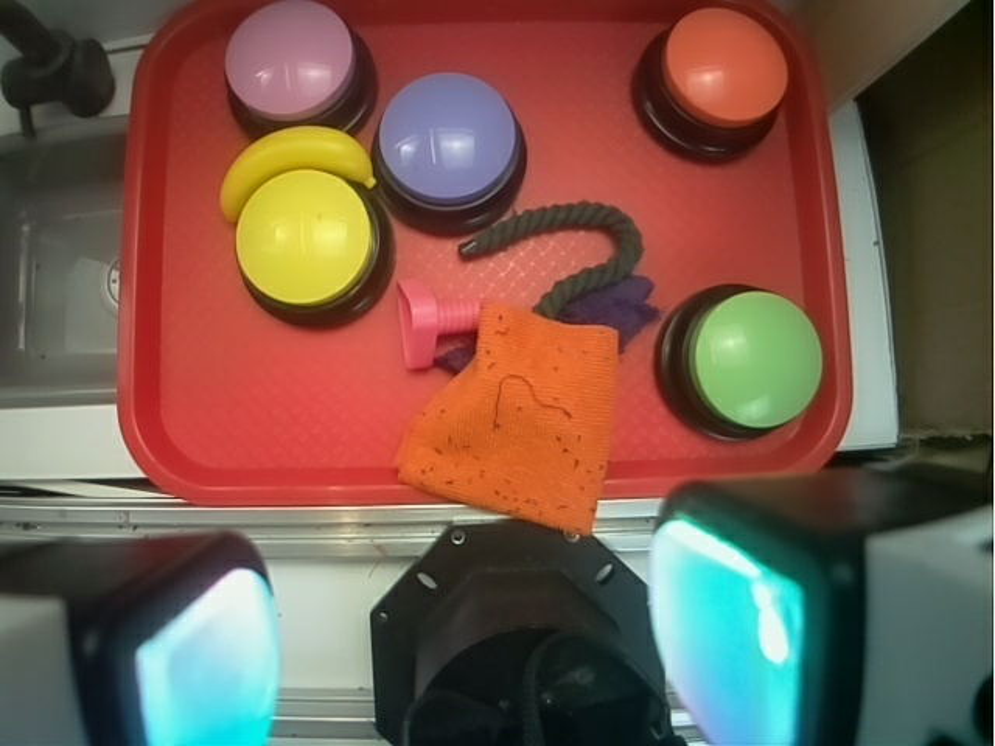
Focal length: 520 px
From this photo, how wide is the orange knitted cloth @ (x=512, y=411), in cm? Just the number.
8.7
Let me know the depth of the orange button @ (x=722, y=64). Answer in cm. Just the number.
25.1
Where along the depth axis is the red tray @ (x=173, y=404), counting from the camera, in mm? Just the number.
273
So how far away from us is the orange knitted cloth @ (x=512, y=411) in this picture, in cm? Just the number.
24.1
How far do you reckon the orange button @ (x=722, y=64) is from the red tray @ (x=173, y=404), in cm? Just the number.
34.1
